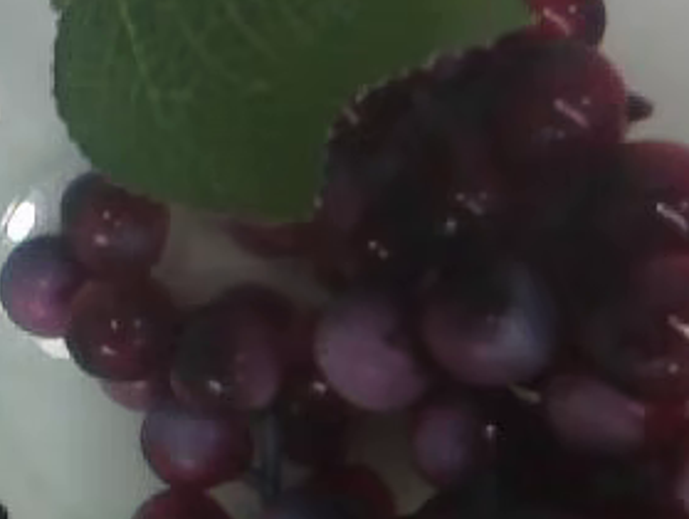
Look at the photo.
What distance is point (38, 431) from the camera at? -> 8.6 inches
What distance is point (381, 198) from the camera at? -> 6.8 inches
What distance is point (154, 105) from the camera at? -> 6.3 inches
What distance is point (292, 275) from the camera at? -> 7.3 inches
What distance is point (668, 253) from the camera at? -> 6.0 inches
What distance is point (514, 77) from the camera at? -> 6.7 inches
